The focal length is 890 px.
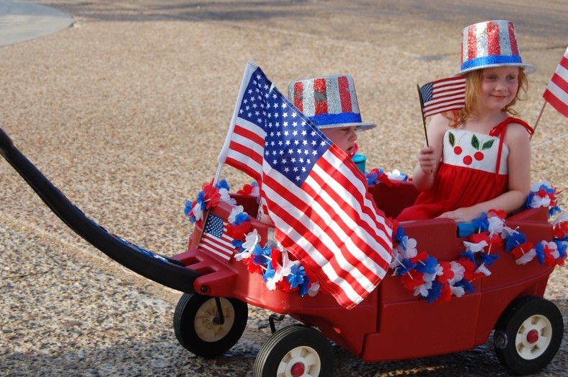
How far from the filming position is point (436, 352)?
122 inches

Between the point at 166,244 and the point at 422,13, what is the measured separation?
7407 millimetres

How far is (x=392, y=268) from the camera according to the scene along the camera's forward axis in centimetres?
294

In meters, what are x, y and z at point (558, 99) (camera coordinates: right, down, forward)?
(1.06, -0.34, 3.43)

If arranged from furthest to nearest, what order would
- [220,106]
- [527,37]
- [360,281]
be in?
[527,37], [220,106], [360,281]

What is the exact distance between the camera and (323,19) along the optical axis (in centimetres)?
1036

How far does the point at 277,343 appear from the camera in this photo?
9.27 ft

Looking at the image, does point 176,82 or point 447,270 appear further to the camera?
point 176,82

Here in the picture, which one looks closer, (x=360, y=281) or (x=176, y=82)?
(x=360, y=281)

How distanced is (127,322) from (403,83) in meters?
4.55

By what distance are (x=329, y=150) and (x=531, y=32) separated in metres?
7.78

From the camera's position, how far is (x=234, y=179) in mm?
5265

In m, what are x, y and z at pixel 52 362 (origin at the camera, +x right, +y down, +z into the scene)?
(-0.82, 0.62, 3.20)

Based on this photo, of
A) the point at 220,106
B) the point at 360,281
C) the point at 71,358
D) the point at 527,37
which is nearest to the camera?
the point at 360,281

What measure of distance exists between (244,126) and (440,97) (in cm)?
95

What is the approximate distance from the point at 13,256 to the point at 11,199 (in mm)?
813

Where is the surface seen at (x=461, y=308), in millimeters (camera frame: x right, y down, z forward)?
(618, 417, 3090)

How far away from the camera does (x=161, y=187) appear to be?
16.7ft

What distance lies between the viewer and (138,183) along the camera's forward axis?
16.9 feet

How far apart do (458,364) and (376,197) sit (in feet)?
2.53

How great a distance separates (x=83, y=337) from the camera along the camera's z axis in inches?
133

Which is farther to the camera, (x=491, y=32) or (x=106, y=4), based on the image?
(x=106, y=4)

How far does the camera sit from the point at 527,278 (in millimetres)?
3227
